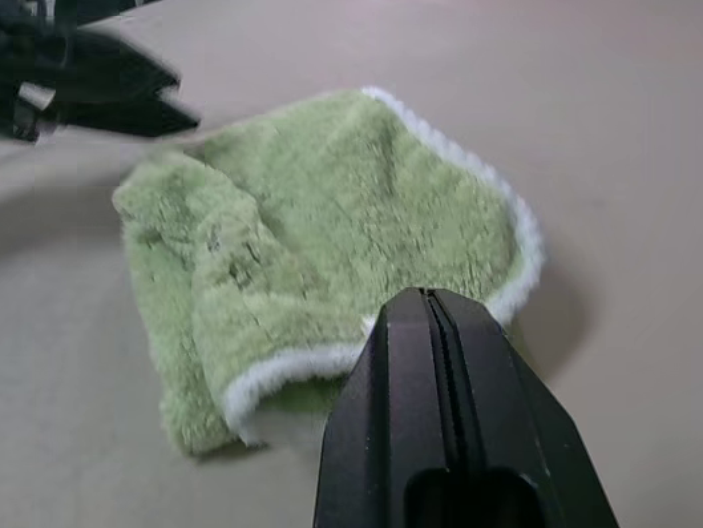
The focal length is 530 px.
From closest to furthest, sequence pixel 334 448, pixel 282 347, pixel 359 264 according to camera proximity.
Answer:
pixel 334 448, pixel 282 347, pixel 359 264

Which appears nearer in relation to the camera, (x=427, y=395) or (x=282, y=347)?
(x=427, y=395)

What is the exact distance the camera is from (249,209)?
0.188 m

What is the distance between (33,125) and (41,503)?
0.535 ft

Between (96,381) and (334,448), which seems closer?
(334,448)

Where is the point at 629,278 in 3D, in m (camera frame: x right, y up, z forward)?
(0.105, -0.006, 0.194)

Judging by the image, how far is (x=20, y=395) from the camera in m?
0.200

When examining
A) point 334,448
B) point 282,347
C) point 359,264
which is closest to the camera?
point 334,448

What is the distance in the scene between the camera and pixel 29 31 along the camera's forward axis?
8.29 inches

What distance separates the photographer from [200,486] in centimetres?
16.6

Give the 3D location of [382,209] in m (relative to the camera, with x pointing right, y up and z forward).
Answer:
(0.011, 0.020, 0.190)

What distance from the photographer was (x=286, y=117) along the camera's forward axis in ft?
0.752

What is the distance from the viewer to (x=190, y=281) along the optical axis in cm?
17.7

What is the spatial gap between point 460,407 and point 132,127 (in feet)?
0.830

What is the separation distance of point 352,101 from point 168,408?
13.8 centimetres

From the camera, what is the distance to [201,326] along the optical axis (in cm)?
16.0

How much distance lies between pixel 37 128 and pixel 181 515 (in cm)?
18.7

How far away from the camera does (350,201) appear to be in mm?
193

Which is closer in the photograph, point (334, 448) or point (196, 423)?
point (334, 448)

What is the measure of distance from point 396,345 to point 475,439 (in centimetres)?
1.6

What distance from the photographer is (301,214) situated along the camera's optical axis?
0.665 feet

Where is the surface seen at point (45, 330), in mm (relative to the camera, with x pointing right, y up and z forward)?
(-128, -28, 222)

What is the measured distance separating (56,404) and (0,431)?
0.019 metres
